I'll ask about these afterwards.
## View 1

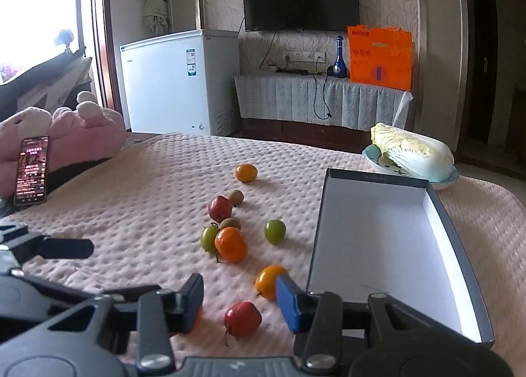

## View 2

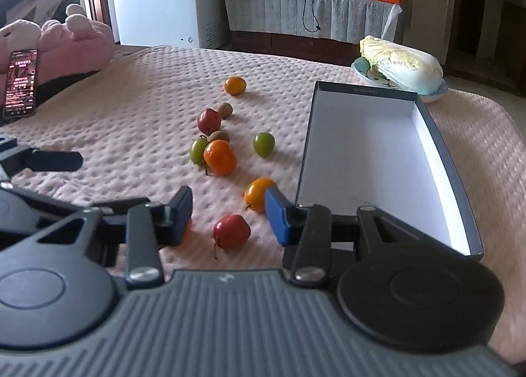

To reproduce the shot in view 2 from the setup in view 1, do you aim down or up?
down
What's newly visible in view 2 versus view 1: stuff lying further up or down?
down
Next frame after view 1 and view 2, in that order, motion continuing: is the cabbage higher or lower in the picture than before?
higher
